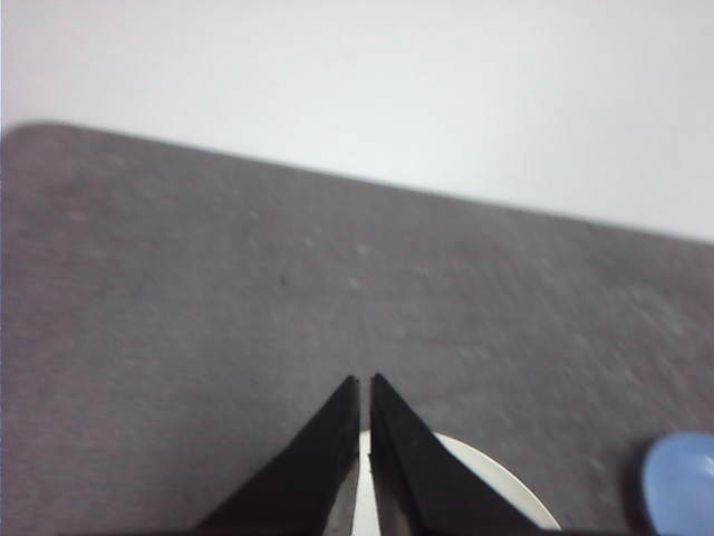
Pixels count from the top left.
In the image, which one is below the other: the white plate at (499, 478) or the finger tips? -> the white plate at (499, 478)
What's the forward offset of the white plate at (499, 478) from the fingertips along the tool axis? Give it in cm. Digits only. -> 19.4
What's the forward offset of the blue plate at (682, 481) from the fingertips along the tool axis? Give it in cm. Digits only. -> 23.4
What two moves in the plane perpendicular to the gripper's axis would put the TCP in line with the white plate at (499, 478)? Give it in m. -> right 0.098, then down 0.207
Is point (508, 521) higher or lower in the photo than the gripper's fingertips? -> lower
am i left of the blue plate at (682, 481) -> yes
